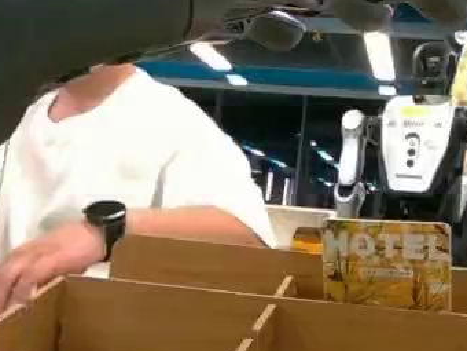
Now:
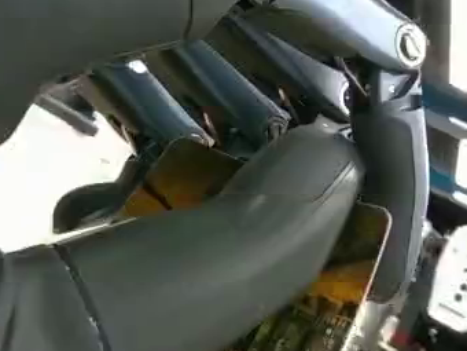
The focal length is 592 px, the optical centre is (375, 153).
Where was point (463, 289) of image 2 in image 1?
[412, 154]
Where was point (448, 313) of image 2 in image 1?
[407, 180]
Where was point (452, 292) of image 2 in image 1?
[403, 160]
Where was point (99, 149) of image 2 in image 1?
hidden
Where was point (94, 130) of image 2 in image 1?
out of view
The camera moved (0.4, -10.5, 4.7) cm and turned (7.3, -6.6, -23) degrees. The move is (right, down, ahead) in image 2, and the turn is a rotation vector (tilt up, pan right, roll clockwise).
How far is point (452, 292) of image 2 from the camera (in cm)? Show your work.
In image 1: (403, 160)
Lens distortion: small
With the camera's turn undone = (403, 160) rotated by (-7.3, 6.6, 23) degrees = (451, 259)
Parallax in y = 259 - 292 = -33 px
Pixels from centre = 259 - 153 = 106 px
Depth = (focal length × move down - pixels from centre × move ahead) / parallax = (592 × (-10.5) - 106 × 4.7) / (-33) = (-6216 - 498.2) / (-33) = -6714.2 / (-33) = 203.5 cm
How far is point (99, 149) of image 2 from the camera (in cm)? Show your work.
In image 1: hidden, so can't triangulate
Estimated depth ≈ 66.4 cm
